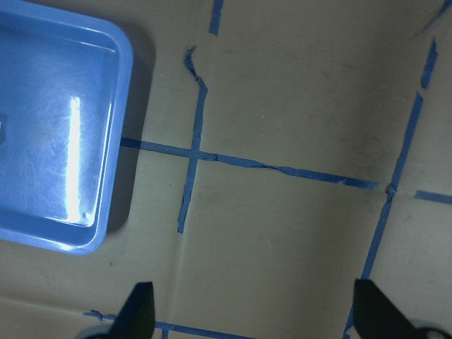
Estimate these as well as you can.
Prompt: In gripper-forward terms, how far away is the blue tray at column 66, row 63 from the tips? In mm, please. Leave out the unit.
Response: 224

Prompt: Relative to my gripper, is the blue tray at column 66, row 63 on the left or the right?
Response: left

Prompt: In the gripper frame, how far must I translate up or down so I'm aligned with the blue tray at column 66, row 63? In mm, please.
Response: up 158

